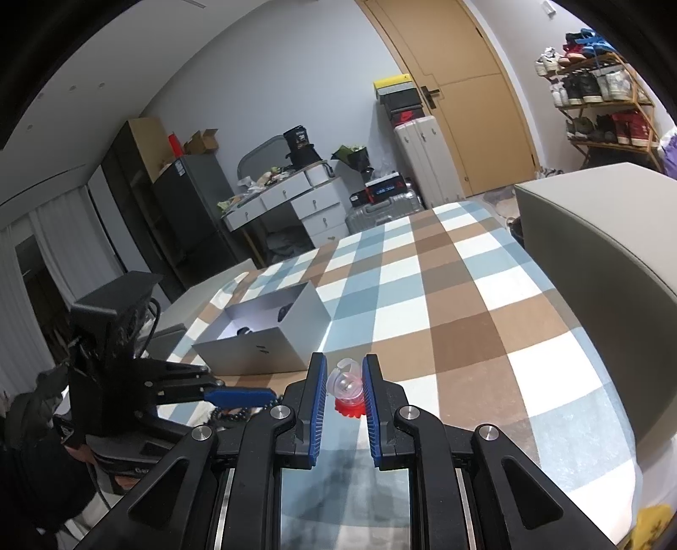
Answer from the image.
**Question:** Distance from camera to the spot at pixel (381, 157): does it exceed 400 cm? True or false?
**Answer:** false

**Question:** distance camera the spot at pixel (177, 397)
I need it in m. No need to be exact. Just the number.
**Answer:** 0.16

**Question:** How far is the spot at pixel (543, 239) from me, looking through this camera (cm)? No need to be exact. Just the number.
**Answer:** 31

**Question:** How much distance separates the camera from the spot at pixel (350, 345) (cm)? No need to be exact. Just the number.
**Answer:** 29

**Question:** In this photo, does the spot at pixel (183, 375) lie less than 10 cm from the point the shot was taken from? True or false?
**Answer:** false

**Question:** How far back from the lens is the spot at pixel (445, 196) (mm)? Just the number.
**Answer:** 1538

